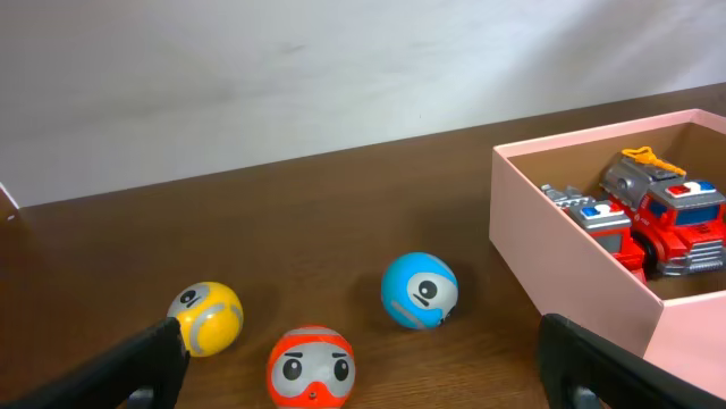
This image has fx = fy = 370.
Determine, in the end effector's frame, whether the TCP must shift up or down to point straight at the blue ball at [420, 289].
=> down
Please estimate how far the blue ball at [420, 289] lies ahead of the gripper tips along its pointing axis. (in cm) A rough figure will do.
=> 14 cm
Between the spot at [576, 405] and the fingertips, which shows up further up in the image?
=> the fingertips
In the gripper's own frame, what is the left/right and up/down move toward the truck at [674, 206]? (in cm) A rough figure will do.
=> right 23 cm, down 5 cm
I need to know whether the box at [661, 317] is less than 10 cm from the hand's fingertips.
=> no
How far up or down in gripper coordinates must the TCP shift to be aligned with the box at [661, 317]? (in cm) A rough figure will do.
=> down 5 cm
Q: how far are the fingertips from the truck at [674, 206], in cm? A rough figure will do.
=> 29 cm
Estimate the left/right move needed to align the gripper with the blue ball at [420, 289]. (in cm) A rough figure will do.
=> right 4 cm
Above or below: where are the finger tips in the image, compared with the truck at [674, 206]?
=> below
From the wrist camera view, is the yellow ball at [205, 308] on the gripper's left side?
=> yes
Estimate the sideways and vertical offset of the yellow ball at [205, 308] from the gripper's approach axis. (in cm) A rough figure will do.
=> left 12 cm, down 12 cm
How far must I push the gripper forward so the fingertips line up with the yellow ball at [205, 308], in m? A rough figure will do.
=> 0.14 m
